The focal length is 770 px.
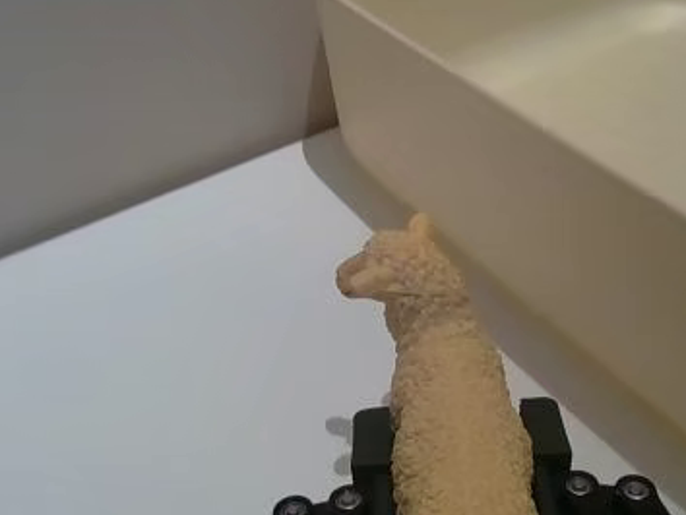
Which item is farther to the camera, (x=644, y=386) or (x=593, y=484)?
(x=644, y=386)

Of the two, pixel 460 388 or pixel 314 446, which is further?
pixel 314 446

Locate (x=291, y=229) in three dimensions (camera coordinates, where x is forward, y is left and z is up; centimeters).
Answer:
(30.2, 1.9, 1.1)

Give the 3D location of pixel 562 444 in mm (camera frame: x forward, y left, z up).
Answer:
(155, -46, -39)

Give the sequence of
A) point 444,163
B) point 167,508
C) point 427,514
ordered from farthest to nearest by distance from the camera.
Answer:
point 444,163 → point 167,508 → point 427,514

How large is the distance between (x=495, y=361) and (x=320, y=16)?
0.563ft

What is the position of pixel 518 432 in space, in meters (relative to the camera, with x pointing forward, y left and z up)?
(0.156, -0.037, -0.037)

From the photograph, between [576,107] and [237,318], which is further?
[576,107]

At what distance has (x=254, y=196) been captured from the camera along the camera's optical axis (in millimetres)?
319

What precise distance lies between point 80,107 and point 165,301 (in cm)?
7.5

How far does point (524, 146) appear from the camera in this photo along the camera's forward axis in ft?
0.68

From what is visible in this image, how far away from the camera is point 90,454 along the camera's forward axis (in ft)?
0.74

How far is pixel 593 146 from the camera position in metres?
0.32

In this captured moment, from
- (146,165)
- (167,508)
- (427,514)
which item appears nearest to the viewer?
(427,514)

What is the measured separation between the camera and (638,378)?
21.7 centimetres

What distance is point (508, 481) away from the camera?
14.7 cm

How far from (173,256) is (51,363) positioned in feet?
0.20

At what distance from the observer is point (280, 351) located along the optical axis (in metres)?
0.26

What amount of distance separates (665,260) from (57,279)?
208mm

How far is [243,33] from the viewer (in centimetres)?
29.9

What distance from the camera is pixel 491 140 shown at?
0.22 meters

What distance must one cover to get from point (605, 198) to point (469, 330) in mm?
52

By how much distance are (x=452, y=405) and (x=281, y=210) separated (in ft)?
0.55
